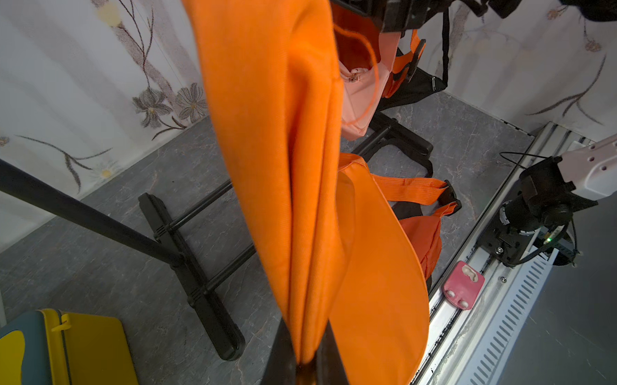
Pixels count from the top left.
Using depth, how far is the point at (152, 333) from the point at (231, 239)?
Roughly 20.1 centimeters
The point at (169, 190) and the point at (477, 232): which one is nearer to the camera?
The point at (477, 232)
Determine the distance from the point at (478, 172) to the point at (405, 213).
Roughly 21.5 centimeters
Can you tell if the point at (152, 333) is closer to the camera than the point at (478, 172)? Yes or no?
Yes
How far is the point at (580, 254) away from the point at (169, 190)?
Roughly 86.8 centimeters
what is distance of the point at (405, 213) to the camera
Roughly 49.8 centimeters
